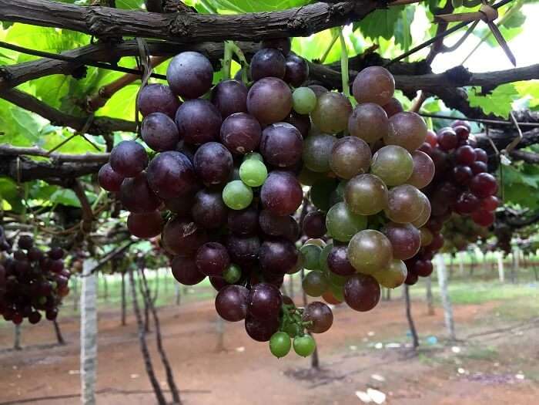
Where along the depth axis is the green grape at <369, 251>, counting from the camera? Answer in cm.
about 35.6 centimetres
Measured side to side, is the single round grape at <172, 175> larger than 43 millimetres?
no
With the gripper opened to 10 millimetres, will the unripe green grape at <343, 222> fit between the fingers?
no
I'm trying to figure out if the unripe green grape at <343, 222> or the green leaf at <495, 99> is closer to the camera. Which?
the unripe green grape
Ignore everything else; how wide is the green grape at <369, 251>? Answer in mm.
about 22 millimetres
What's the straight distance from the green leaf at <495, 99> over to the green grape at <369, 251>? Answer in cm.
about 38.1 centimetres
